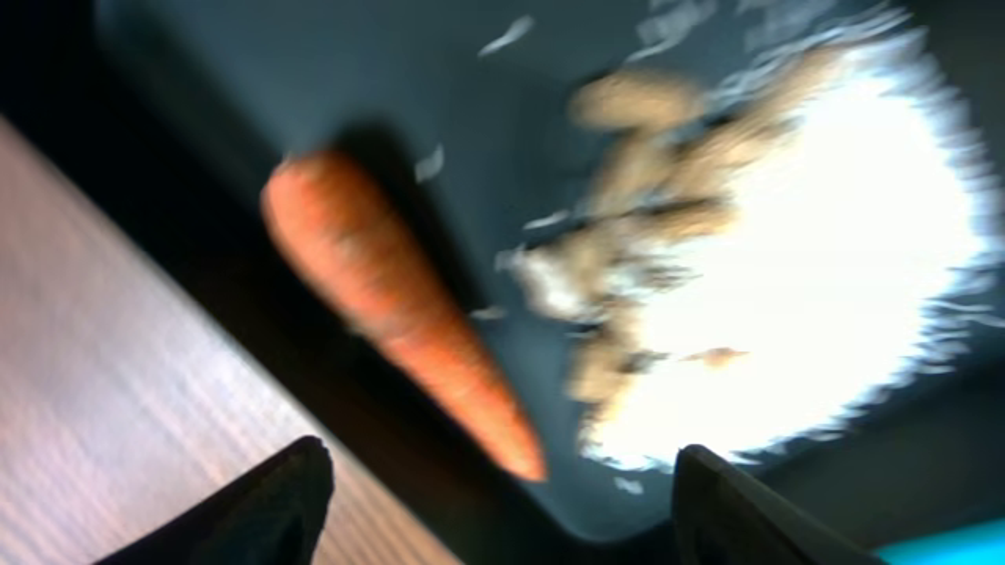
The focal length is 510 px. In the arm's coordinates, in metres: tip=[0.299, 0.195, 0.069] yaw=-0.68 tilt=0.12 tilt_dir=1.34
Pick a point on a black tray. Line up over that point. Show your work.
Black tray: pixel (314, 79)
Going straight down, the gripper lands at: (513, 314)
Gap right in the picture ≈ -0.056 m
Gap up in the picture ≈ 0.069 m
Picture right, in the arm's axes = (cos(yaw), sin(yaw)) = (cos(-0.68), sin(-0.68)) = (0.778, -0.629)
Picture up, in the arm's axes = (-sin(yaw), cos(yaw)) = (0.629, 0.778)
Move = gap right × picture right + gap up × picture up = -0.056 × (0.778, -0.629) + 0.069 × (0.629, 0.778) = (0.000, 0.089) m
Target = tip + move = (0.299, 0.195) + (0.000, 0.089) = (0.299, 0.284) m
Length of the move = √(0.000² + 0.089²) = 0.089 m
Already lined up (within 0.02 m)? 0.089 ≥ 0.02, so no
